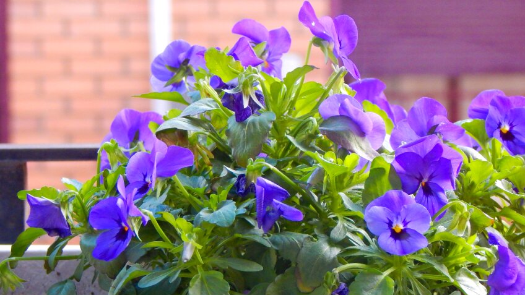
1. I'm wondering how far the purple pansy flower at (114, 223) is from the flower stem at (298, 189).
Approx. 0.110 m.
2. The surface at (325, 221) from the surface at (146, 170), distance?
Approx. 0.112 m.
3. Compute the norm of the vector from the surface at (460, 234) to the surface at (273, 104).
Approx. 0.147 m.
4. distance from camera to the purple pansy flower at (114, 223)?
Approx. 0.615 m.
